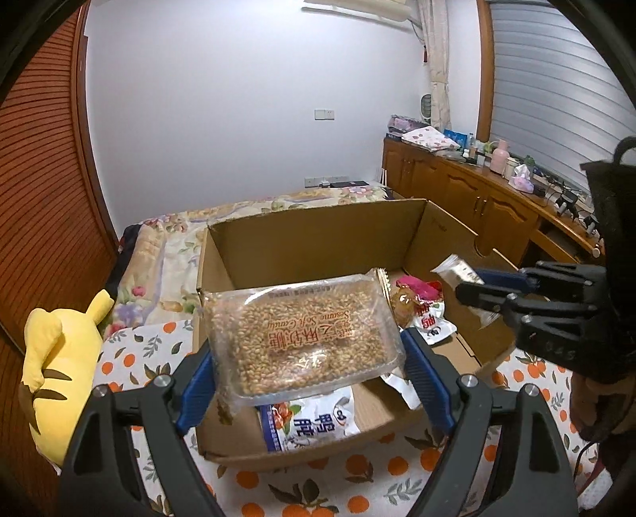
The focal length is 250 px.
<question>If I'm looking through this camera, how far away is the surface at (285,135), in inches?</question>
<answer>68.4</answer>
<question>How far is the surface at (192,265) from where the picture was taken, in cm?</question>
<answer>83.4</answer>
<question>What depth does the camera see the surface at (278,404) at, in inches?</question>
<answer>7.9</answer>
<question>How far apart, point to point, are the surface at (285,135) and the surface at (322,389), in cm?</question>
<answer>197.9</answer>
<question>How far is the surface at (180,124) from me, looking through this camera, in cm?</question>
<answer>138.9</answer>
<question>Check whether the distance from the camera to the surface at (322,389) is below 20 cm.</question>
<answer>Yes</answer>
